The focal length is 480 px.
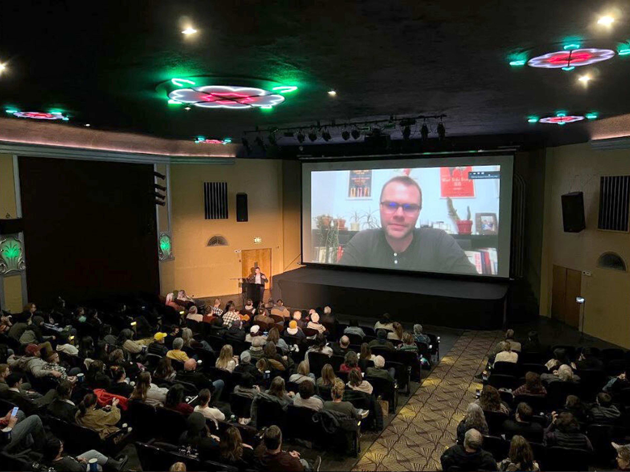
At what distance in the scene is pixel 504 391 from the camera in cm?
600

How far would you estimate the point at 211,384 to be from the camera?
19.7 ft

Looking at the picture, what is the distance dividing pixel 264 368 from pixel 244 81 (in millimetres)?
3793

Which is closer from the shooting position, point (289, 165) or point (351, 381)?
point (351, 381)

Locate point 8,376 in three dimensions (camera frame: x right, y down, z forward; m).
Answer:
(-3.35, 1.54, 5.27)

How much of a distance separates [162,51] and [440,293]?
348 inches

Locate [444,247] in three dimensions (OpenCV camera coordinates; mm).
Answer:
(3553, 315, 13192)

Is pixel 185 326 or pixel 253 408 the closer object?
pixel 253 408

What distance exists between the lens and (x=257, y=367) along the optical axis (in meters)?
6.44

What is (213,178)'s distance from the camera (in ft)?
50.1

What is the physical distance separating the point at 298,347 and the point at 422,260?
21.2ft

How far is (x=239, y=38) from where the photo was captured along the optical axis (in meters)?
4.57

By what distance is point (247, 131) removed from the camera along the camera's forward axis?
1170 cm

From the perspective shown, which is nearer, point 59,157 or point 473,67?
point 473,67

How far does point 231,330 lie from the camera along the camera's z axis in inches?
343

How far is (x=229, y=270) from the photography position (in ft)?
51.6

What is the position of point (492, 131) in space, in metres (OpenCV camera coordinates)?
(4.41, -2.60, 11.95)

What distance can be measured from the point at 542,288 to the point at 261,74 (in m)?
10.1

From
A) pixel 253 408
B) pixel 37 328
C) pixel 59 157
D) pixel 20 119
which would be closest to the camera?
pixel 253 408

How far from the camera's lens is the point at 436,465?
5127 millimetres

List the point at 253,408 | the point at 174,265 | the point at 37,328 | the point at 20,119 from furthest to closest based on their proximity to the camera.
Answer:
the point at 174,265 → the point at 20,119 → the point at 37,328 → the point at 253,408

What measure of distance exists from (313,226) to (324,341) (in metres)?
8.14

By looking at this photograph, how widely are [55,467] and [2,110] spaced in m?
6.92
